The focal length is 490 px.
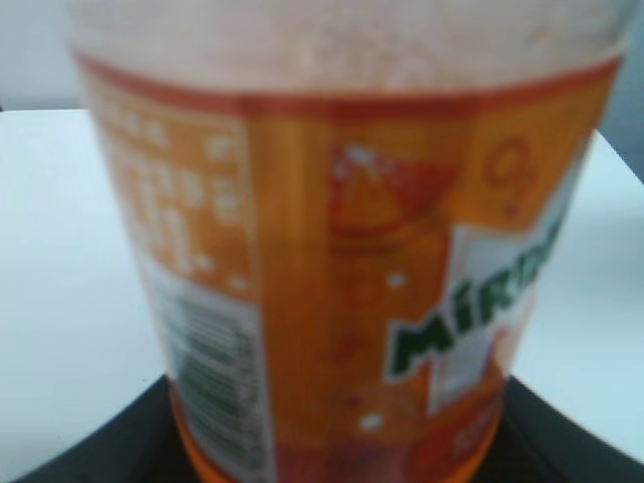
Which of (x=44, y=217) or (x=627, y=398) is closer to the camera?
(x=627, y=398)

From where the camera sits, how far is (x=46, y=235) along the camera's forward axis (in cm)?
33.7

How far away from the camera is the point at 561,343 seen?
0.231 meters

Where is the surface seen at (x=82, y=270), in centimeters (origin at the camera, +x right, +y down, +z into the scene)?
(-14.6, 2.7, 30.4)

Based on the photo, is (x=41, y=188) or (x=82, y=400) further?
(x=41, y=188)

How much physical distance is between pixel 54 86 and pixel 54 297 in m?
0.354

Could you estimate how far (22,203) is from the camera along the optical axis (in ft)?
1.229

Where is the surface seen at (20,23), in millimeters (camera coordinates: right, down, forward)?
(-314, -210, 519)

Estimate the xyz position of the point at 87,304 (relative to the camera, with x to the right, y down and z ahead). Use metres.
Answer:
(-0.131, 0.044, 0.277)

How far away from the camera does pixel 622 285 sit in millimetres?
258

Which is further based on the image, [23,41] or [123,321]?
[23,41]

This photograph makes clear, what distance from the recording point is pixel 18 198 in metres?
0.382

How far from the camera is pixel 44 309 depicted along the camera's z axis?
0.907ft

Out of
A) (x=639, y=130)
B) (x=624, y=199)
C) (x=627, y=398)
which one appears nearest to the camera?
(x=627, y=398)

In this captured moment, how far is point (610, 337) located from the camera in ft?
0.759

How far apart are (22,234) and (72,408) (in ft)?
0.552

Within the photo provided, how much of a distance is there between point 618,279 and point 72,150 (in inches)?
17.08

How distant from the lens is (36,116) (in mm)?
529

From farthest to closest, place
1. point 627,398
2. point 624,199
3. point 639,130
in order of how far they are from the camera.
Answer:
point 639,130
point 624,199
point 627,398

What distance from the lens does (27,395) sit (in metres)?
0.228

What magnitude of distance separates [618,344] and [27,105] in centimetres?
60.3

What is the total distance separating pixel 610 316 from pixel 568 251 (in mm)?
52

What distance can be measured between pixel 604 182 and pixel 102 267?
1.095 feet
